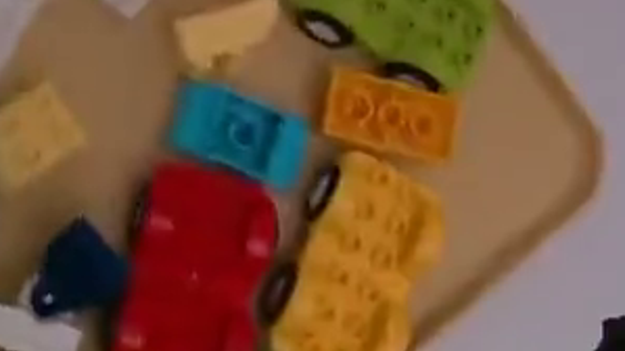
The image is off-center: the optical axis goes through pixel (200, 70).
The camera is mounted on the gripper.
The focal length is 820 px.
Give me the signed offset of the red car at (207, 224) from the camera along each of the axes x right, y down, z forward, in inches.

(0.1, 2.6, 13.7)

